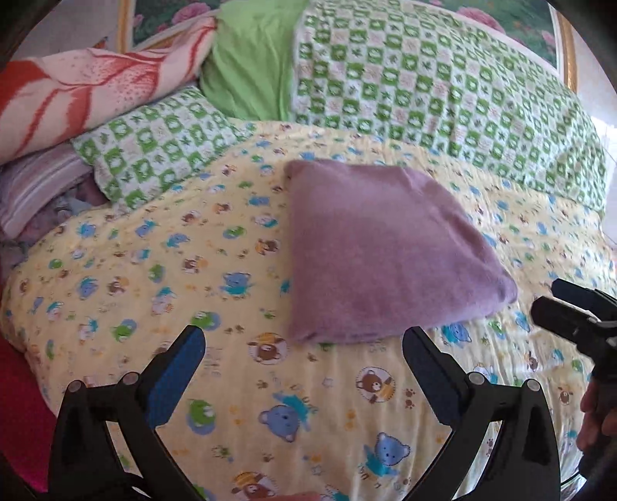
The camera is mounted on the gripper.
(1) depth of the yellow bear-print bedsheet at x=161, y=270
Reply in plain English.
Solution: Maybe 24.3cm.
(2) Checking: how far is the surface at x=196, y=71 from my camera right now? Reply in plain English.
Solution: Estimated at 47.0cm.
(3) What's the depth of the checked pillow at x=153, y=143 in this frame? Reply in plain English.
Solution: I'd say 34.5cm.
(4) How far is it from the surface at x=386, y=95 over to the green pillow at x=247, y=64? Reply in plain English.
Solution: Straight line: 35.9cm.
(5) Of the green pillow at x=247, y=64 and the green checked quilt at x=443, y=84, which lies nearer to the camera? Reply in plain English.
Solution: That would be the green checked quilt.
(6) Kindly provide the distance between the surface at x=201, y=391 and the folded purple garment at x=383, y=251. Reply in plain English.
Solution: They're about 19.2cm apart.
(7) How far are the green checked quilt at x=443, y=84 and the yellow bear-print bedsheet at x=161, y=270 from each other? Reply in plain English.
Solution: Roughly 66.0cm.
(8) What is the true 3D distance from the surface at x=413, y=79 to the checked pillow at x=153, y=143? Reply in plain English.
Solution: Estimated: 57.6cm.
